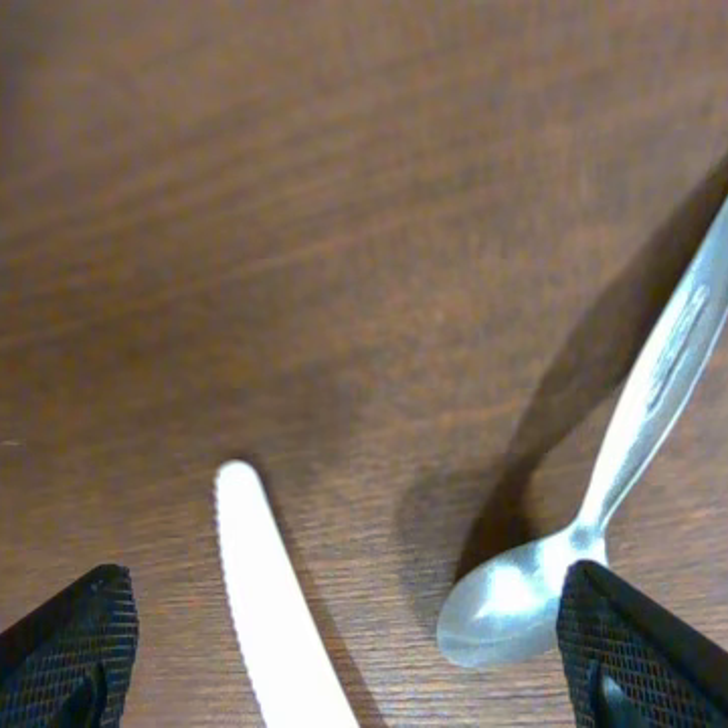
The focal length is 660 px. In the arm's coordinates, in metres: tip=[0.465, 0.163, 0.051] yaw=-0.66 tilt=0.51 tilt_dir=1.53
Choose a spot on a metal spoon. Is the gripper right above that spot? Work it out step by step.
Metal spoon: pixel (496, 629)
Where the gripper would land: (425, 503)
Offset right in the picture ≈ 0.017 m
Offset up in the picture ≈ -0.026 m
Picture right, in the arm's axes = (cos(yaw), sin(yaw)) = (cos(-0.66), sin(-0.66)) = (0.790, -0.613)
Picture up, in the arm's axes = (-sin(yaw), cos(yaw)) = (0.613, 0.790)
Move = offset right · picture right + offset up · picture up = 0.017 · (0.790, -0.613) + (-0.026) · (0.613, 0.790) = (-0.003, -0.031) m
Goal = tip + move = (0.465, 0.163) + (-0.003, -0.031) = (0.462, 0.132) m
Distance to move = √((-0.003)² + (-0.031)²) = 0.031 m
Lined up (within 0.02 m)? 0.031 ≥ 0.02, so no
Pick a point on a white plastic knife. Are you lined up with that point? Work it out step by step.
White plastic knife: pixel (294, 640)
Where the gripper would land: (425, 503)
Offset right in the picture ≈ -0.033 m
Offset up in the picture ≈ -0.038 m
Picture right, in the arm's axes = (cos(yaw), sin(yaw)) = (cos(-0.66), sin(-0.66)) = (0.790, -0.613)
Picture up, in the arm's axes = (-sin(yaw), cos(yaw)) = (0.613, 0.790)
Move = offset right · picture right + offset up · picture up = -0.033 · (0.790, -0.613) + (-0.038) · (0.613, 0.790) = (-0.049, -0.010) m
Goal = tip + move = (0.465, 0.163) + (-0.049, -0.010) = (0.416, 0.153) m
Distance to move = √((-0.049)² + (-0.010)²) = 0.050 m
Lined up (within 0.02 m)? 0.050 ≥ 0.02, so no
